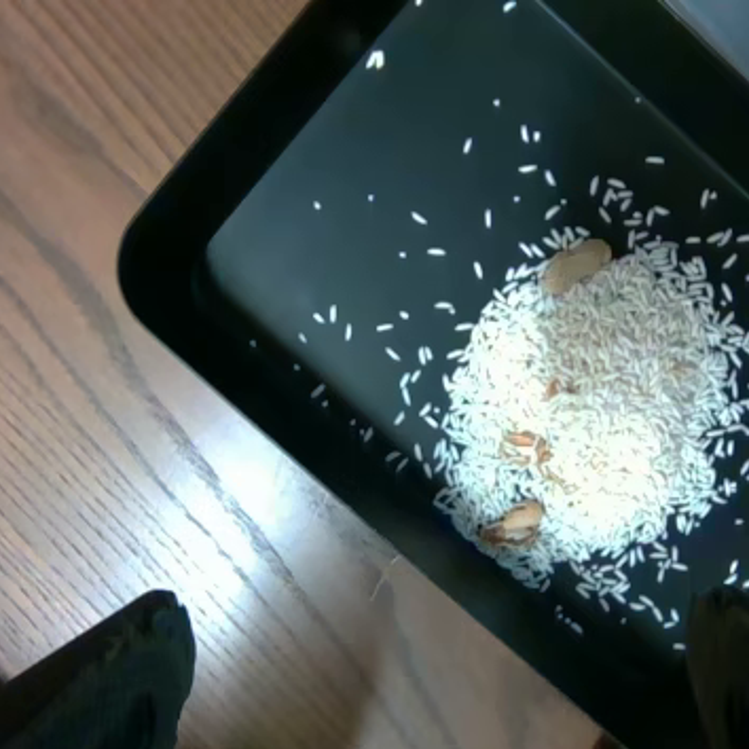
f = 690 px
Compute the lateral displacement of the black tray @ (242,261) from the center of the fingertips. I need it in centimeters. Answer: 7.3 left
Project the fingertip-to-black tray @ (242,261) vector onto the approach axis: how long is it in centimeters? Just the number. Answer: 18.7
